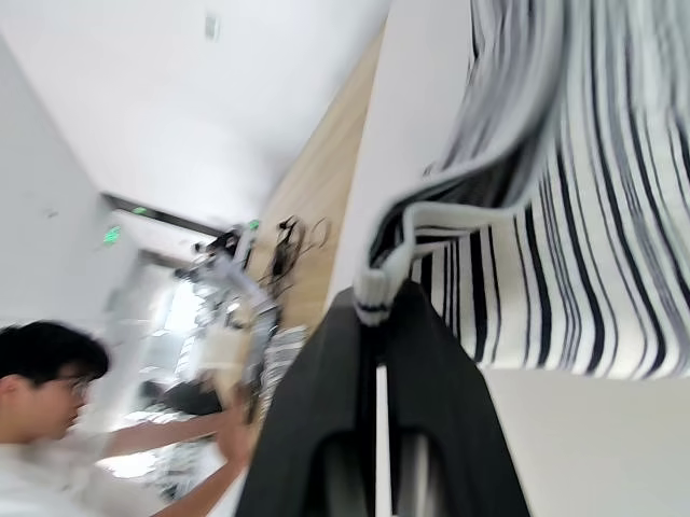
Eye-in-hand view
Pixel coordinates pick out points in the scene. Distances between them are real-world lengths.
Pixel (632, 483) and pixel (378, 310) are 16.2 centimeters apart.
Looking through the camera, pixel (636, 39) is about 19.2 centimeters away.
Relative to the camera, pixel (608, 61) sits at a depth of 19.9 centimeters.
The distance from pixel (608, 61) to pixel (671, 86) is 4.1 centimeters.
